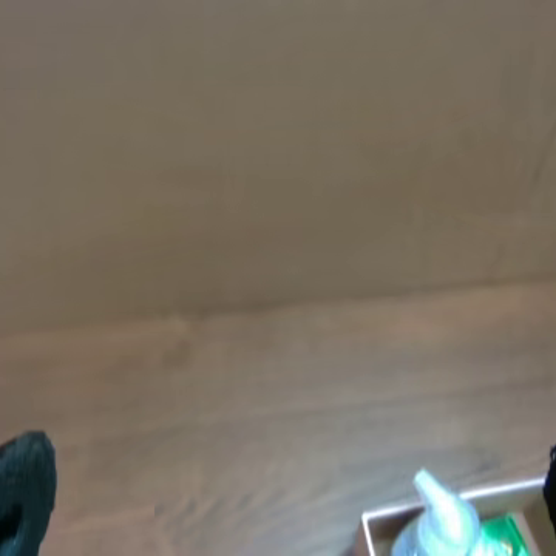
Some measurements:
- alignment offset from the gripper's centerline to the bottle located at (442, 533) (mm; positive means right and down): (+106, +271)
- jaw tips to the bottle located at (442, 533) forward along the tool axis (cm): 19
